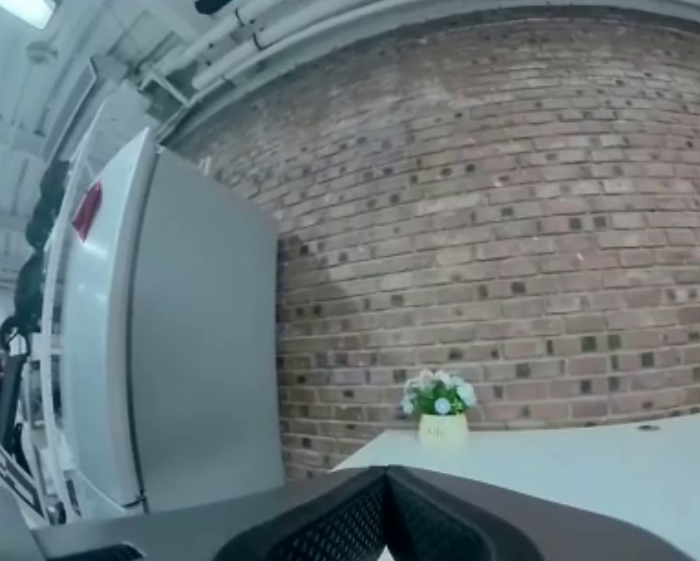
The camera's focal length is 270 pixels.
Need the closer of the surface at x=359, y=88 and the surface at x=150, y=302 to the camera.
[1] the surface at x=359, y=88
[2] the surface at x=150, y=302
2
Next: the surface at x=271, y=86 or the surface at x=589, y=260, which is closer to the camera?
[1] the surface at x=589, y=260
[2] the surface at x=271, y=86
1
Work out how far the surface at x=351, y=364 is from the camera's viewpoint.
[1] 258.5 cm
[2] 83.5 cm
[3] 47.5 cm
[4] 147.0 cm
2
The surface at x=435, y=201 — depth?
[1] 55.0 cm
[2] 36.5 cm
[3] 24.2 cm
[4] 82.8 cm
4
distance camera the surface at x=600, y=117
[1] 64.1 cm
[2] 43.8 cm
1
